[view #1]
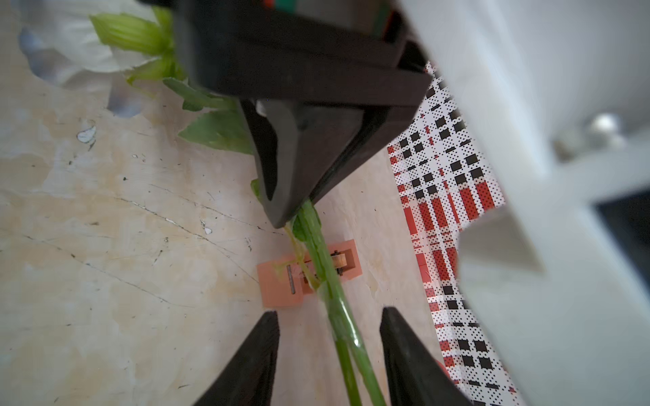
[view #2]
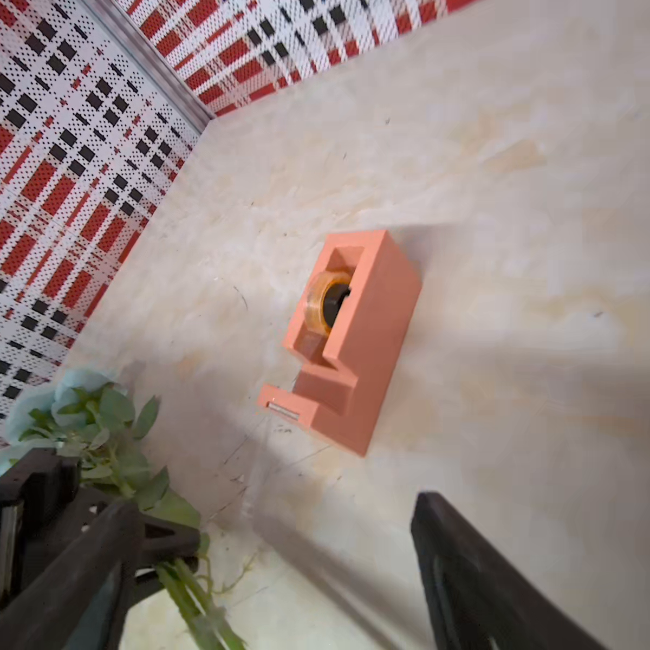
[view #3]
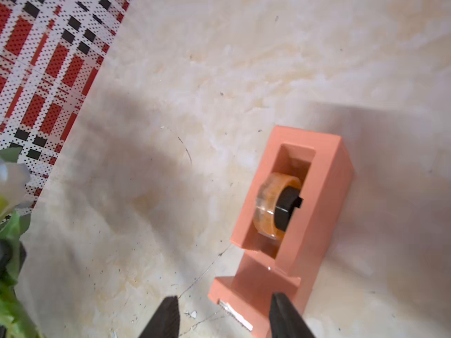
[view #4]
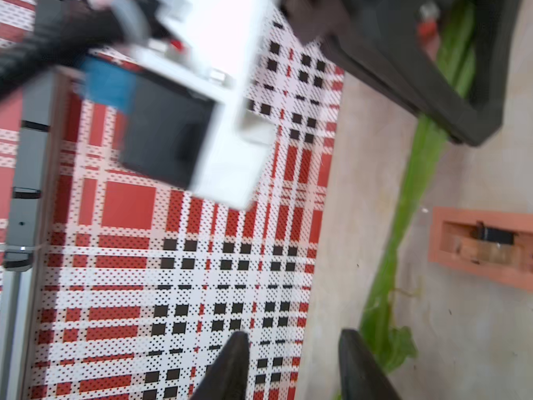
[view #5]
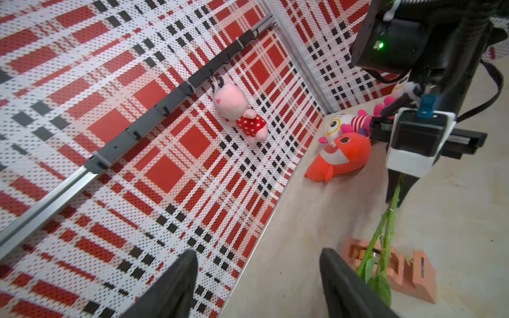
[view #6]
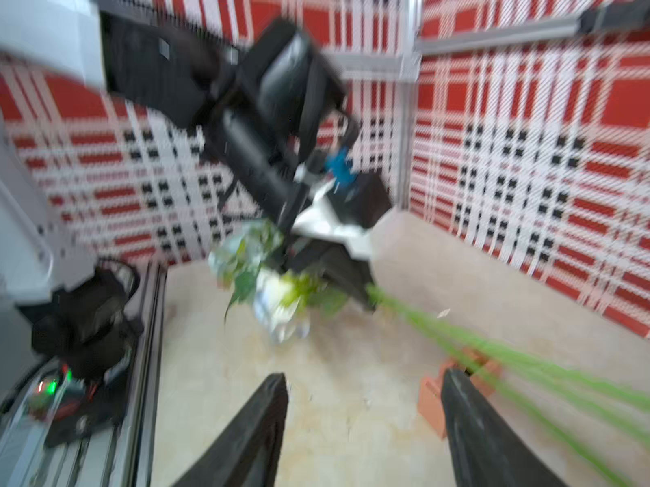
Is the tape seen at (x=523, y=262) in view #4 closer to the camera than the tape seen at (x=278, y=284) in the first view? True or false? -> true
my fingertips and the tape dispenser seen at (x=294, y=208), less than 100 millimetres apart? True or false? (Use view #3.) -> true
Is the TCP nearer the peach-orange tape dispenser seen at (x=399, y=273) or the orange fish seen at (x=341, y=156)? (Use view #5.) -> peach-orange tape dispenser
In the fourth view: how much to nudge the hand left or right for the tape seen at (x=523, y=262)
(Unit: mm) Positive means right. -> 149
